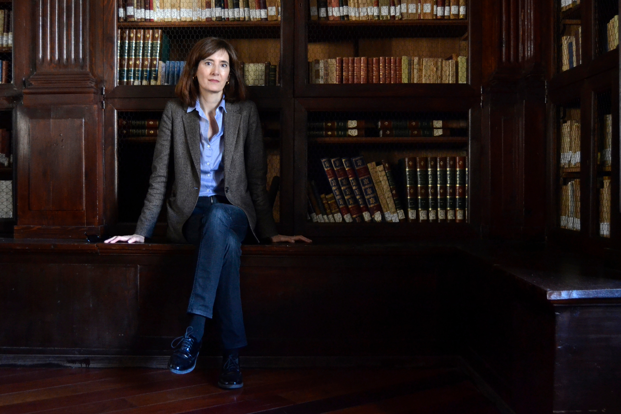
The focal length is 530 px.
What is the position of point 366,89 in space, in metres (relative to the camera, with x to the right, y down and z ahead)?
(0.27, -0.57, 2.54)

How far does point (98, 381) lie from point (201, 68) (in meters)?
1.34

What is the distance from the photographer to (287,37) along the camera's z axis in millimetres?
2551

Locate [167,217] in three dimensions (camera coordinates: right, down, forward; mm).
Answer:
(-633, 47, 2328)

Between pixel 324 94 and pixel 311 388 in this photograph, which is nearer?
pixel 311 388

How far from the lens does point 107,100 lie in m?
2.57

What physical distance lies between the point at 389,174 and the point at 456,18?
83 centimetres

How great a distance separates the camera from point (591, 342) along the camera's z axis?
139 centimetres

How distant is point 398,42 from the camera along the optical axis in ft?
8.75

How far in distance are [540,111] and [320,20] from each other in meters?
1.13

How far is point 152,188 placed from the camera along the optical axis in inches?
89.5

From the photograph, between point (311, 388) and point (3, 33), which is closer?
point (311, 388)

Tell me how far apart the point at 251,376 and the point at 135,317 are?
1.87 feet

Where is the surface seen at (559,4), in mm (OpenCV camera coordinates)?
(1116, -905, 2357)

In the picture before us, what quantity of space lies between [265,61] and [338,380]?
1.54 meters

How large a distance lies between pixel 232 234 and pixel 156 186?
50 cm

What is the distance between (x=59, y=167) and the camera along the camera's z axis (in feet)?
8.16

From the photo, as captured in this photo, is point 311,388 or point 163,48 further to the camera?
point 163,48

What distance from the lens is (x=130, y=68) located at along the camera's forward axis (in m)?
2.61

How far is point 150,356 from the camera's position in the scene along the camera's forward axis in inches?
87.8

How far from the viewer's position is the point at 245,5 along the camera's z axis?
2582 mm
